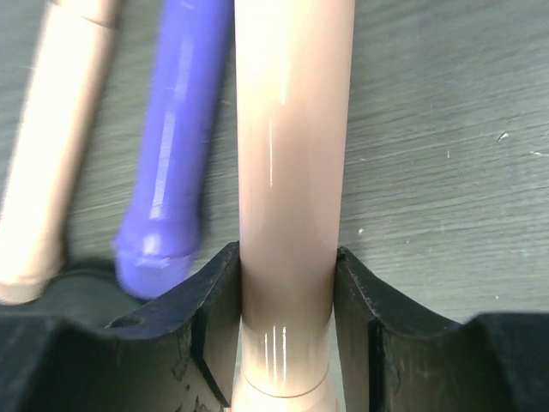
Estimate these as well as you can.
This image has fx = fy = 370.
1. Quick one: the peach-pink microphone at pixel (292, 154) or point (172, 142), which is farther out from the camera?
point (172, 142)
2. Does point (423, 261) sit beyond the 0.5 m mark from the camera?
no
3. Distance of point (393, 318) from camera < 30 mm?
no
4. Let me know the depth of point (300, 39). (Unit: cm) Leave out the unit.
9
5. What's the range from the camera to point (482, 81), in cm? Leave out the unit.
17
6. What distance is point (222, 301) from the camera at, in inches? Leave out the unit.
4
